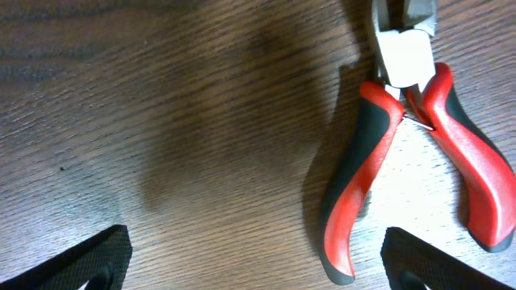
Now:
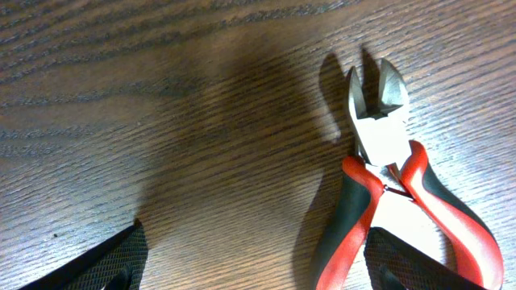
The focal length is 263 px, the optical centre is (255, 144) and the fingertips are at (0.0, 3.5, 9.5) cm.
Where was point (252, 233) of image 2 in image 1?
[262, 170]
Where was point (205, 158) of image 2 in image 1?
[216, 83]
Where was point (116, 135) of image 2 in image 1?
[121, 56]
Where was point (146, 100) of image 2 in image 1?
[153, 14]
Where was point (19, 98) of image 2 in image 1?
[17, 10]
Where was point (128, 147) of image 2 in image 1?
[134, 70]
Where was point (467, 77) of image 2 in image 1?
out of view
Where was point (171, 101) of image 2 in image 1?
[180, 16]
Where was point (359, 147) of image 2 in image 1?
[380, 69]
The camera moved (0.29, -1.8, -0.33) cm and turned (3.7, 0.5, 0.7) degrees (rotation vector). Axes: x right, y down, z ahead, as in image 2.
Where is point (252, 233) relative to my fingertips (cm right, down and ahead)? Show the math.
Match in image 1: (262, 170)
Lens distortion: small
Corrected for the turn = (262, 170) rotated by (-3.7, -0.5, -0.7) degrees = (260, 187)
Parallax in y = 187 - 233 = -46 px
Pixels from centre = 187 - 144 = 43 px
Depth = (focal length · move down - pixels from centre · move ahead) / parallax = (263 · (-1.8) - 43 · (-0.33)) / (-46) = (-473.4 - (-14.19)) / (-46) = -459.21 / (-46) = 10.0 cm
Right of the camera = (x - centre x) · depth / focal length = (252 - 255) · 10.0 / 263 = -0.1 cm
Down from the camera = (y - centre y) · depth / focal length = (233 - 144) · 10.0 / 263 = 3.4 cm
Offset = (right, down, depth) - fingertips = (-0.1, 3.4, 10.0) - (0.0, 3.5, 9.5) = (-0.1, -0.1, 0.5) cm
Between the fingers? yes
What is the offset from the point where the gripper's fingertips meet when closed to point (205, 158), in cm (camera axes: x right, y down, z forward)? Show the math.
Match in image 1: (216, 83)
Lens distortion: small
Corrected for the turn = (216, 83) rotated by (-3.7, -0.5, -0.7) degrees = (214, 101)
Parallax in y = 101 - 158 = -57 px
Pixels from centre = 101 - 144 = -43 px
Depth = (focal length · move down - pixels from centre · move ahead) / parallax = (263 · (-1.8) - (-43) · (-0.33)) / (-57) = (-473.4 - 14.19) / (-57) = -487.59 / (-57) = 8.6 cm
Right of the camera = (x - centre x) · depth / focal length = (205 - 255) · 8.6 / 263 = -1.6 cm
Down from the camera = (y - centre y) · depth / focal length = (158 - 144) · 8.6 / 263 = 0.5 cm
Offset = (right, down, depth) - fingertips = (-1.6, 0.5, 8.6) - (0.0, 3.5, 9.5) = (-1.6, -3.0, -0.9) cm
Between the fingers? no
